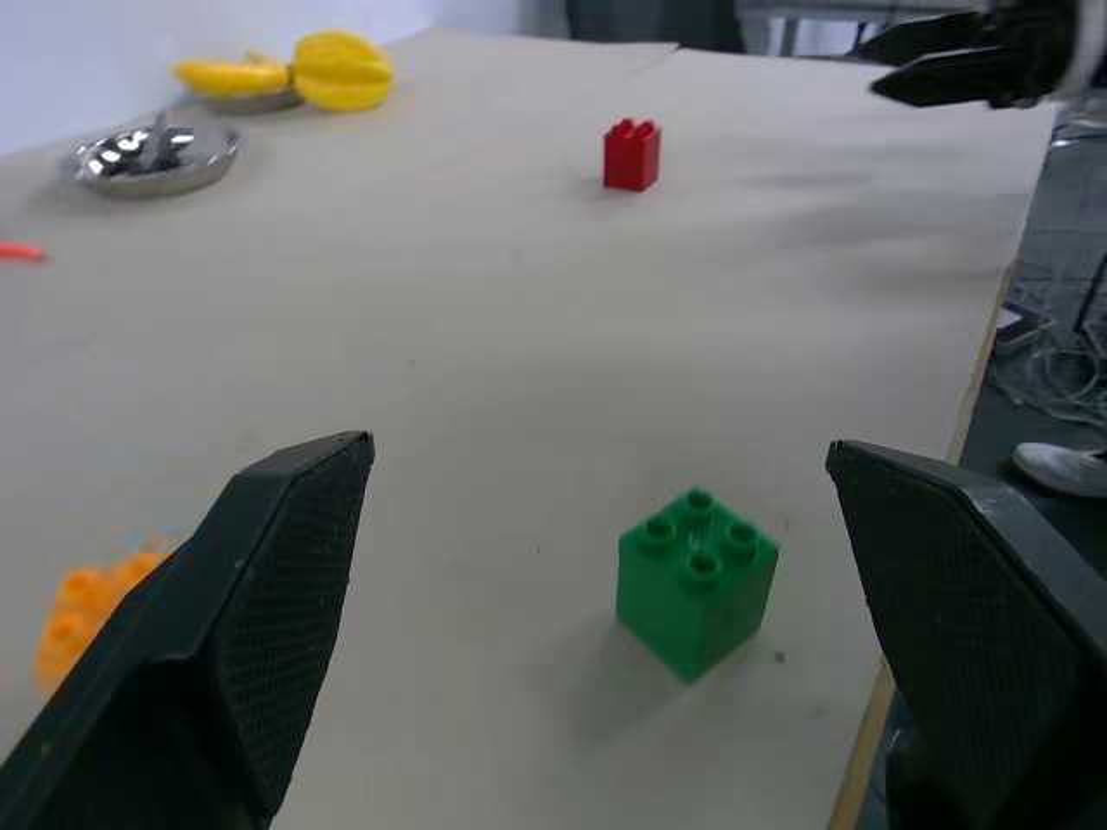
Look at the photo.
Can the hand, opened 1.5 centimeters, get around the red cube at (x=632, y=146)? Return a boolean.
false
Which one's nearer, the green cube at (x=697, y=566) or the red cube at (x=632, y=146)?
green cube
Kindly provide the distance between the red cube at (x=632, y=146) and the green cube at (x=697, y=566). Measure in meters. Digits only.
0.354
